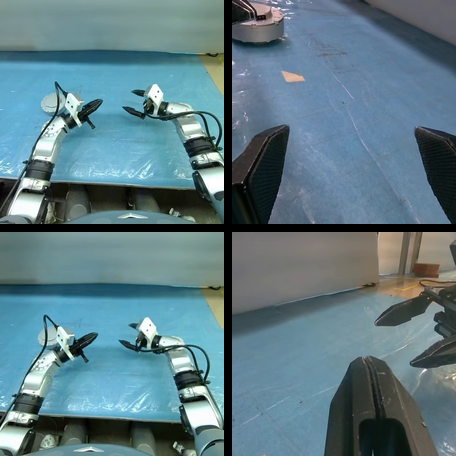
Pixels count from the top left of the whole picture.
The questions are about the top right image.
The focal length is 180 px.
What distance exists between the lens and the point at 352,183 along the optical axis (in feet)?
0.49

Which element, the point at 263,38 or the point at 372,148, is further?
the point at 263,38

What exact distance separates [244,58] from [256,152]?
9.29 inches

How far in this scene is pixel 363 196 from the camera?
0.14 m

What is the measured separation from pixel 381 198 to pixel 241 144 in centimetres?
12.7

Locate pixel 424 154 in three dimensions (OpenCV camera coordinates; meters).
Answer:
(0.041, 0.021, 0.095)

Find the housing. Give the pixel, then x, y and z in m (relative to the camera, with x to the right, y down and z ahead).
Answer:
(258,27), at (-0.125, -0.125, 0.262)

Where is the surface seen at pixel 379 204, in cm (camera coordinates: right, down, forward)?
(2.7, 7.1, 14.3)

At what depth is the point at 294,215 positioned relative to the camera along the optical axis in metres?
0.12

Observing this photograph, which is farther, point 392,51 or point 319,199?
point 392,51

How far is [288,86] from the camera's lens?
0.23 m

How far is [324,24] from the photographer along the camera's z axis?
422 millimetres

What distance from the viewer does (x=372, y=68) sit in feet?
1.00

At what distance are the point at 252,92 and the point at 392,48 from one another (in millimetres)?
295

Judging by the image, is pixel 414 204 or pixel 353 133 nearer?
pixel 414 204

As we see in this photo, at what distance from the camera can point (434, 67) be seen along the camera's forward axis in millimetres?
356

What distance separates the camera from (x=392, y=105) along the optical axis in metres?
0.24

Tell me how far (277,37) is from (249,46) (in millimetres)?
47
